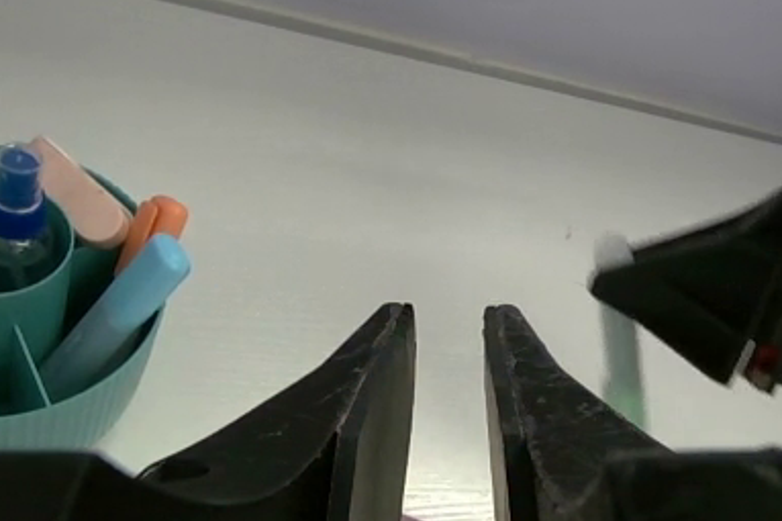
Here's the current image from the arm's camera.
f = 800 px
Q1. my fingertips and the blue marker at column 141, row 289: how far apart?
A1. 242 mm

